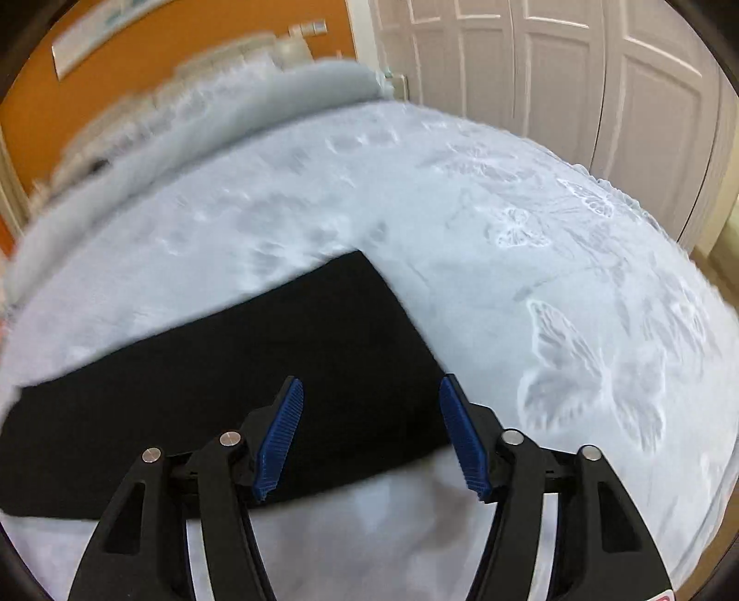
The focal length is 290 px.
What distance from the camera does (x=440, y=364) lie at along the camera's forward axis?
15.8 cm

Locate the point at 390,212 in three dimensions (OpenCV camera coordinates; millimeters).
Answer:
(18, -92, 260)

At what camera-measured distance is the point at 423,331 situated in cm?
17.7

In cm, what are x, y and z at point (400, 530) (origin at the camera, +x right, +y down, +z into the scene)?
(1.4, 10.5, 10.8)

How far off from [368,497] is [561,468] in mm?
93

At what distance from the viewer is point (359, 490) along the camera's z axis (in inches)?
4.85

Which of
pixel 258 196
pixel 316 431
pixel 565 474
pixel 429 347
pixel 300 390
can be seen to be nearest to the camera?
pixel 565 474

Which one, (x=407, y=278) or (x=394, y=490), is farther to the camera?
(x=407, y=278)

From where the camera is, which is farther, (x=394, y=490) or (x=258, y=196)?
(x=258, y=196)

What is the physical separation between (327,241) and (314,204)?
74 mm

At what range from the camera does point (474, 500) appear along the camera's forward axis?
11.1cm

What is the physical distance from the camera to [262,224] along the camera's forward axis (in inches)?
11.15

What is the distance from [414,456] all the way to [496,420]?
6.1 centimetres

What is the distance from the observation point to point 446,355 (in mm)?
164

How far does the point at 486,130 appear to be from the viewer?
1.338 ft

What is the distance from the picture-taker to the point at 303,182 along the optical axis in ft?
1.092

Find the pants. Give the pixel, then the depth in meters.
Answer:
(240, 370), 0.168 meters

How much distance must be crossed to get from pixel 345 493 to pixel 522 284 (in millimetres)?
178
